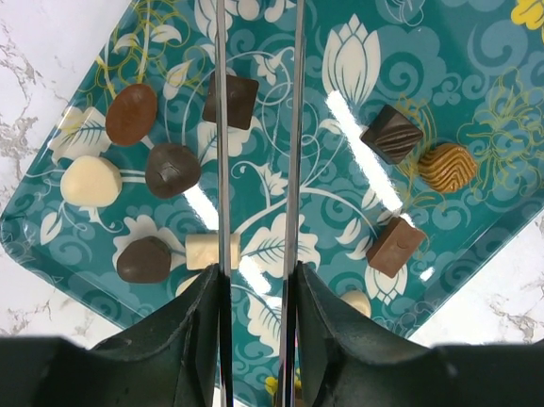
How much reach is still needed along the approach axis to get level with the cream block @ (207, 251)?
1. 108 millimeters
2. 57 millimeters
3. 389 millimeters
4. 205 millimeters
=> 2
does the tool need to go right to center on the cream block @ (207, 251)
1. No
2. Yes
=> 1
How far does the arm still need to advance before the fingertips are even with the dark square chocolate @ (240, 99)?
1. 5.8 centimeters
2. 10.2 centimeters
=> 2
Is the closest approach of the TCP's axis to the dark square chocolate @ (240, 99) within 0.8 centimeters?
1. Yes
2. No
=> 2
